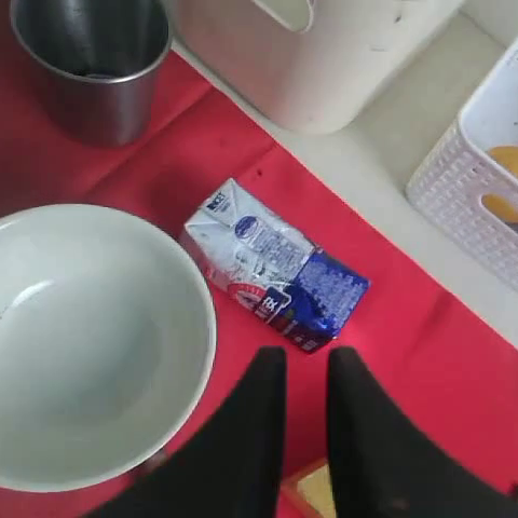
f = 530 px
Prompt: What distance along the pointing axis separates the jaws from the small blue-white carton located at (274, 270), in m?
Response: 0.161 metres

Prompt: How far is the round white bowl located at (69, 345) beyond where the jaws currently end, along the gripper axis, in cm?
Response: 14.4 centimetres

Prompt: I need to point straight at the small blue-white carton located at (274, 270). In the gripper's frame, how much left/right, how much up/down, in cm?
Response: 1.6 centimetres to the left and 4.3 centimetres down

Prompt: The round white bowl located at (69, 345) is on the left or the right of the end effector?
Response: left

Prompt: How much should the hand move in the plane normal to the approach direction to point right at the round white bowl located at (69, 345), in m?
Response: 0.123 metres to the left and 0.078 metres down

